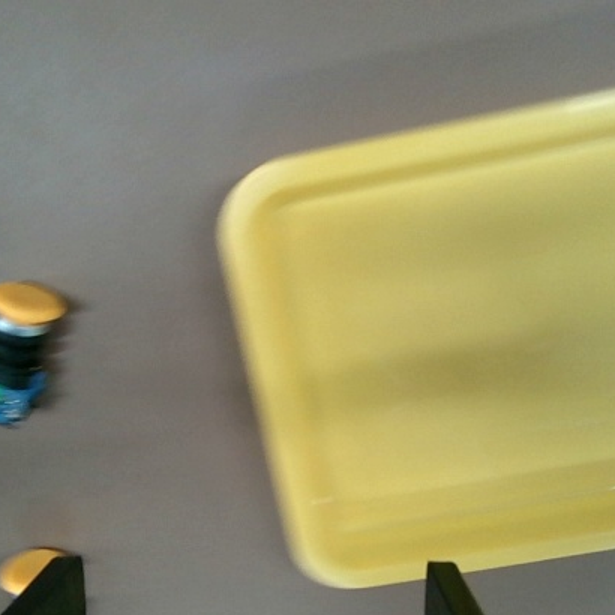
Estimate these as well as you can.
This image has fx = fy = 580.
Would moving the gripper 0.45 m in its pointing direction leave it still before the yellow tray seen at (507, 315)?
No
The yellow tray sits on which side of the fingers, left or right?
Right
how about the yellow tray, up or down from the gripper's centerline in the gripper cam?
Up
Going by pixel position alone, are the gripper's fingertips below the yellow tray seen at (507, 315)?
Yes
